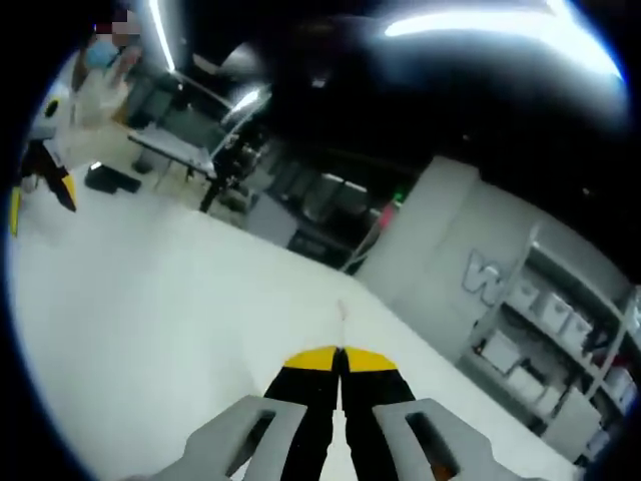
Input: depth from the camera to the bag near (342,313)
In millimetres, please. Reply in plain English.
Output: The depth is 572 mm.
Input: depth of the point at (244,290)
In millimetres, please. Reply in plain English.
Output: The depth is 380 mm.
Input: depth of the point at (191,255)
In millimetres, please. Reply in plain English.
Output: The depth is 351 mm.
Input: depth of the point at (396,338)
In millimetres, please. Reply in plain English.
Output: The depth is 607 mm.
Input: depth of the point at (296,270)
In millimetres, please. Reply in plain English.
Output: The depth is 695 mm.
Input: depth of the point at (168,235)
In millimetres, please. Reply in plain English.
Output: The depth is 341 mm.
